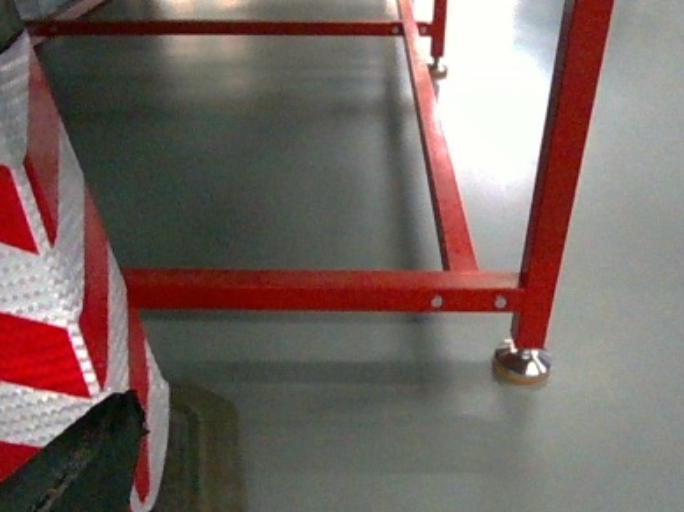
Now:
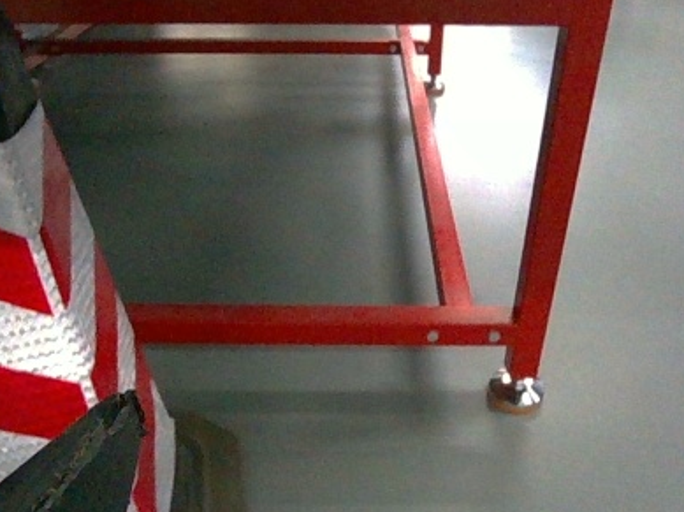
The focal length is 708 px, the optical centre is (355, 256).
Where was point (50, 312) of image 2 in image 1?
[35, 249]
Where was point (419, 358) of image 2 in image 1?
[422, 327]
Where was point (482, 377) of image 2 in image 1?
[488, 347]
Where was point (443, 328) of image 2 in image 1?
[448, 293]
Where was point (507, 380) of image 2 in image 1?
[513, 350]
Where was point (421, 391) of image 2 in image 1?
[424, 361]
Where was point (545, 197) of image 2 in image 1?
[554, 154]
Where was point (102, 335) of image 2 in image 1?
[91, 281]
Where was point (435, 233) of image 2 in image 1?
[439, 202]
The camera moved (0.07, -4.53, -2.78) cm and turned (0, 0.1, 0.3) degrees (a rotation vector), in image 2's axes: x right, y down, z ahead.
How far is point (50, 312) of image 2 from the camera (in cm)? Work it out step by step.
Same point in image 1: (35, 249)
Lens distortion: small
Without the rotation = (35, 249) rotated by (0, -0.1, -0.3) degrees = (33, 251)
Shift in y = 251 - 312 = -61 px
Pixels from centre = 251 - 256 = -5 px
Depth = (focal length * move down - pixels from centre * move ahead) / shift = (708 * (-4.53) - (-5) * (-2.78)) / (-61) = (-3207.24 - 13.9) / (-61) = -3221.14 / (-61) = 52.8 cm
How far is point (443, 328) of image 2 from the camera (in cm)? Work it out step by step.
Same point in image 1: (448, 293)
Lens distortion: small
Without the rotation = (448, 293) rotated by (0, -0.1, -0.3) degrees = (447, 293)
Shift in y = 293 - 328 = -35 px
Pixels from centre = 293 - 256 = 37 px
Depth = (focal length * move down - pixels from centre * move ahead) / shift = (708 * (-4.53) - 37 * (-2.78)) / (-35) = (-3207.24 - (-102.86)) / (-35) = -3104.38 / (-35) = 88.7 cm
